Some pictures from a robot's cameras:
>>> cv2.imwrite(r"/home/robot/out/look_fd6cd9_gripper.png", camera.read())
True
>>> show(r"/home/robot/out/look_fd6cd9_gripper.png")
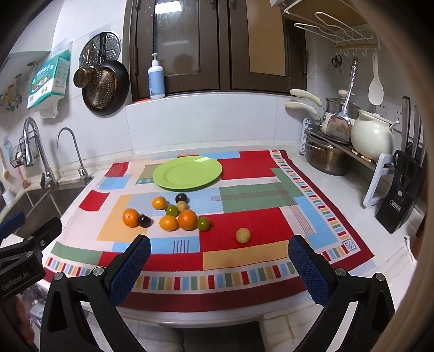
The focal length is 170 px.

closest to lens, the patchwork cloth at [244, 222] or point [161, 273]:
Point [161, 273].
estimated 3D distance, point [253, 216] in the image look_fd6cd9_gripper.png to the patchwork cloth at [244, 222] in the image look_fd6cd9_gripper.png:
28 mm.
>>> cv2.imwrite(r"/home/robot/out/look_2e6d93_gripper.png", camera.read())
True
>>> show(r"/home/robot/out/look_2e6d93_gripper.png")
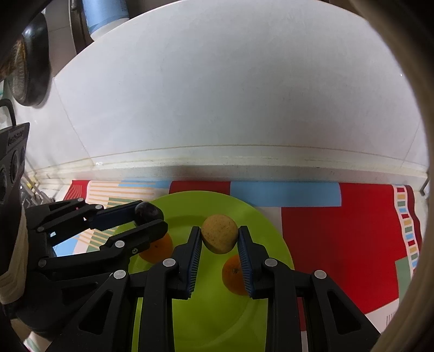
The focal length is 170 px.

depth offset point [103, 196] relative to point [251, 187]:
38 mm.
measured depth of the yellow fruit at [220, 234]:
105 mm.
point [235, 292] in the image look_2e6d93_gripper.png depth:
125 mm.
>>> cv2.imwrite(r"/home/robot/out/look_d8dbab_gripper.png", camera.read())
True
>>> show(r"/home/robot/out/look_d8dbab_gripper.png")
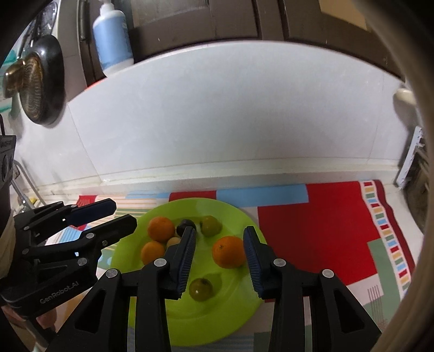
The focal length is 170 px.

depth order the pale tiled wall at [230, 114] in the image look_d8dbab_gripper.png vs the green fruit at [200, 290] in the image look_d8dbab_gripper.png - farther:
The pale tiled wall.
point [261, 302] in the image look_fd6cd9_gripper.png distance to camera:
192 mm.
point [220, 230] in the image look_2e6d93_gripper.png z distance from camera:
106 mm.
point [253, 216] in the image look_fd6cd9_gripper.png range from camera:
359 mm.
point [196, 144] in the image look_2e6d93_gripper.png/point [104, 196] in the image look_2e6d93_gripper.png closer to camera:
Point [196, 144] in the image look_2e6d93_gripper.png.
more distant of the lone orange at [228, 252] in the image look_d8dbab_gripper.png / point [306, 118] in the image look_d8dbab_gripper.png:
Point [306, 118] in the image look_d8dbab_gripper.png.
